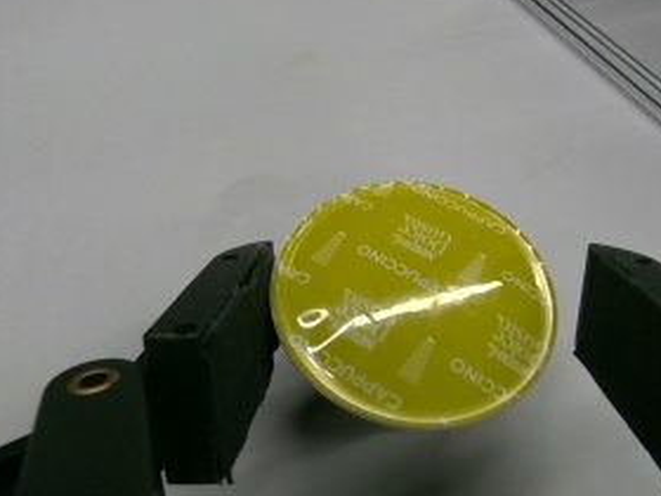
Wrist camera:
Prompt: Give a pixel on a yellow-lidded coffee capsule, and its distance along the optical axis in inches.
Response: x=414, y=305, 3.9 in

